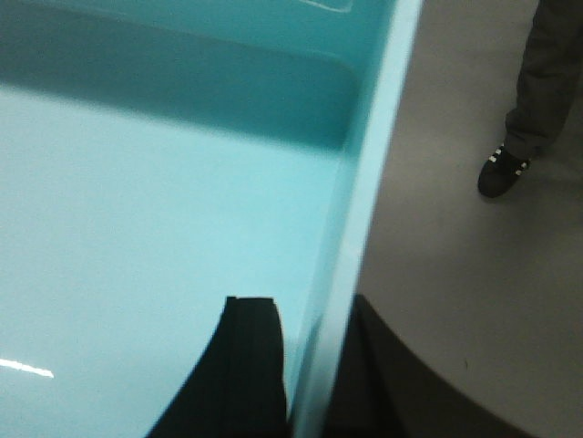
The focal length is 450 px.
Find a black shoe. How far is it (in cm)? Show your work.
Location: (501, 178)
Endpoints: (487, 161), (513, 183)
Span in the image = √((513 - 487)² + (183 - 161)²) = 34 px
Real span ≈ 9.0 cm
Depth = focal length · real span / span in the image = 450 · 9.0 / 34 = 119.1 cm
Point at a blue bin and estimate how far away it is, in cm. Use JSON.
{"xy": [152, 209], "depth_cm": 20.7}
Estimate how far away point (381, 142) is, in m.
0.11
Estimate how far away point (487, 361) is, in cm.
110.0
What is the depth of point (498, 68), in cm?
153.9
